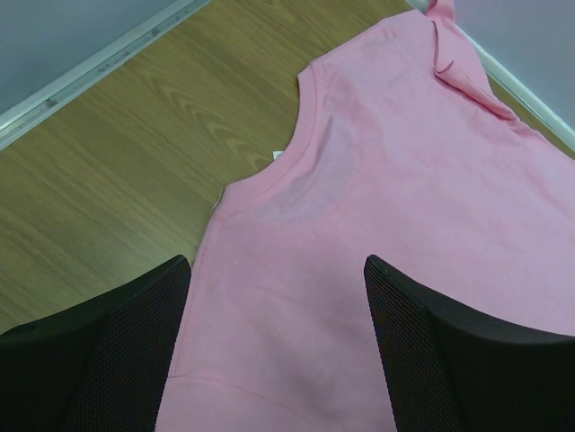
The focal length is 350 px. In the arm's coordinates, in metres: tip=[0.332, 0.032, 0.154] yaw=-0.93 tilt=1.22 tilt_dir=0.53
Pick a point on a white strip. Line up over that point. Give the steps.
White strip: at (48, 99)
Spot straight below the gripper: (226, 299)
Error right in the image ≈ -0.152 m
Error up in the image ≈ 0.153 m
Image right, in the arm's axes = (cos(yaw), sin(yaw)) = (cos(-0.93), sin(-0.93)) = (0.598, -0.802)
Image up, in the arm's axes = (-sin(yaw), cos(yaw)) = (0.802, 0.598)
Move = error right × image right + error up × image up = -0.152 × (0.598, -0.802) + 0.153 × (0.802, 0.598) = (0.032, 0.213) m
Goal = tip + move = (0.332, 0.032) + (0.032, 0.213) = (0.364, 0.245) m
Distance to move = √(0.032² + 0.213²) = 0.215 m
Already lined up (within 0.02 m)? 0.215 ≥ 0.02, so no
